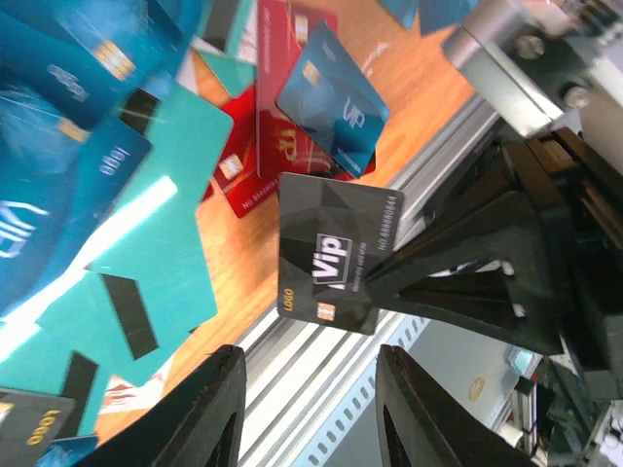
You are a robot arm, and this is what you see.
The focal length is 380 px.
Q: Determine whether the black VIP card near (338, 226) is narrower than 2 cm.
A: no
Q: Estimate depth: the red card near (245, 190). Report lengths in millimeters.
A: 198 mm
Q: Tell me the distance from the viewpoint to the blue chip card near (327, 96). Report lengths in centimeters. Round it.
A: 22 cm
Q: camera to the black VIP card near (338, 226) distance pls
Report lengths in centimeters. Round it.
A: 17 cm
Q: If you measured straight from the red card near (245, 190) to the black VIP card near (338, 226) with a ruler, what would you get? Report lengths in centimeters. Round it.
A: 6 cm
